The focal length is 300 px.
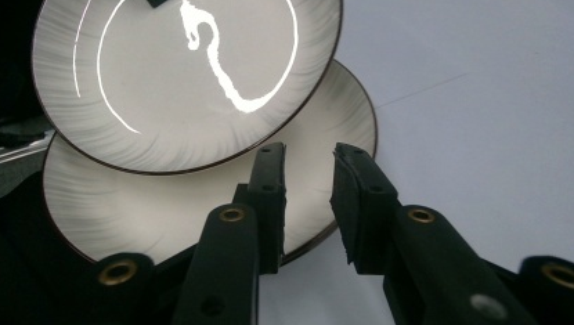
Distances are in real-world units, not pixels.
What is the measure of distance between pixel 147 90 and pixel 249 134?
3.11 inches

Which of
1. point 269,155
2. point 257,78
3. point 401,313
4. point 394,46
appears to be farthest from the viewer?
point 394,46

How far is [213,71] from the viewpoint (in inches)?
7.38

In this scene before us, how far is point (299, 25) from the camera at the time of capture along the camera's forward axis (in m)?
0.18

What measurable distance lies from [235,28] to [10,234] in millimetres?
229

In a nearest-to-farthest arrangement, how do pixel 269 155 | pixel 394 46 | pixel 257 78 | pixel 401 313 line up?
pixel 401 313, pixel 269 155, pixel 257 78, pixel 394 46

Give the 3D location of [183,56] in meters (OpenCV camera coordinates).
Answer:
(-0.067, -0.069, 0.192)

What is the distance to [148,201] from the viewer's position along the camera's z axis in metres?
0.18

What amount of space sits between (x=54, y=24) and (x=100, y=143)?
0.08 m

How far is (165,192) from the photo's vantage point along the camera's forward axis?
0.18m

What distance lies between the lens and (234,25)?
0.623 feet

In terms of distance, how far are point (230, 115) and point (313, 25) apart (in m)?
0.07

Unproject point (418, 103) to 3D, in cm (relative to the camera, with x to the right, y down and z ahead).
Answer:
(10.2, -4.6, 23.3)

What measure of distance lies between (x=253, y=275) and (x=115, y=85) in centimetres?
18.6

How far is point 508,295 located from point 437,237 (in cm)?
1.6

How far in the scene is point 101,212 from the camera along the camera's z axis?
0.522 ft

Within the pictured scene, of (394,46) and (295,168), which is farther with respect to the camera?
(394,46)

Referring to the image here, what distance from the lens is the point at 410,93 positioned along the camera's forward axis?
24.1 cm

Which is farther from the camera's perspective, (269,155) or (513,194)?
(513,194)

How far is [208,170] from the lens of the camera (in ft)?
0.64

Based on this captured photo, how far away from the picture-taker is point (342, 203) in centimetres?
9.3

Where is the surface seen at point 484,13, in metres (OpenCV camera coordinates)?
(0.209, -0.158, 0.315)
